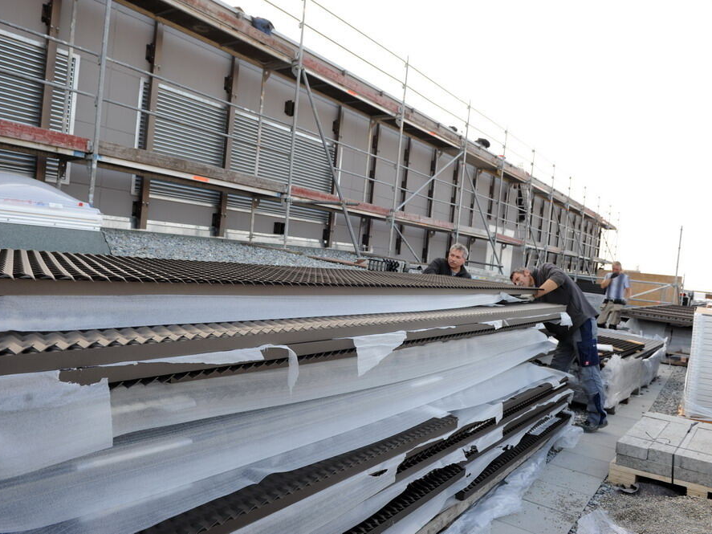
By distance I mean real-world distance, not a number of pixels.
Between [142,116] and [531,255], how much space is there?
50.0 feet

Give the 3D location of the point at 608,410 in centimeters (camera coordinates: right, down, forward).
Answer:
(325, 185, 645)

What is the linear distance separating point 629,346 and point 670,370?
2.94 metres

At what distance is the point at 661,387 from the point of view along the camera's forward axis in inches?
333

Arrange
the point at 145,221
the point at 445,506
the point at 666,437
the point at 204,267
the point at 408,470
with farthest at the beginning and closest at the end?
the point at 145,221, the point at 666,437, the point at 445,506, the point at 408,470, the point at 204,267

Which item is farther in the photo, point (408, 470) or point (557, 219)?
point (557, 219)

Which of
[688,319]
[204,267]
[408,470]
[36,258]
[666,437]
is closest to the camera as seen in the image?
[36,258]

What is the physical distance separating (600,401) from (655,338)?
5.57m

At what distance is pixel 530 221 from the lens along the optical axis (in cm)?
2176

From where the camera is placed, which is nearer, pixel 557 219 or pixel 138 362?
pixel 138 362

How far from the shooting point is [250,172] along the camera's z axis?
9.24 meters

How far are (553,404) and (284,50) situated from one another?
277 inches

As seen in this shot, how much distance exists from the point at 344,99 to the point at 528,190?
10.7 metres

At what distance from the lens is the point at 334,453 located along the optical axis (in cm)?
198

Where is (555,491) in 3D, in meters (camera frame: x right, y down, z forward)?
(1.57, 1.77, 3.94)

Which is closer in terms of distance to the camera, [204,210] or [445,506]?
[445,506]

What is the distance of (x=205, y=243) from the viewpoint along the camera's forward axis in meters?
7.47

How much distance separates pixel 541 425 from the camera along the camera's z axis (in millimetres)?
4353

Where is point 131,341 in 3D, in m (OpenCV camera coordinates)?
(-0.55, 0.18, 1.19)

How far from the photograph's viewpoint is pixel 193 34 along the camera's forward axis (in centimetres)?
805

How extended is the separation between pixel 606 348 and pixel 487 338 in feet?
17.2

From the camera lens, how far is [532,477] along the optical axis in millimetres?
4040

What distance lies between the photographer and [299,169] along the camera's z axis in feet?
34.4
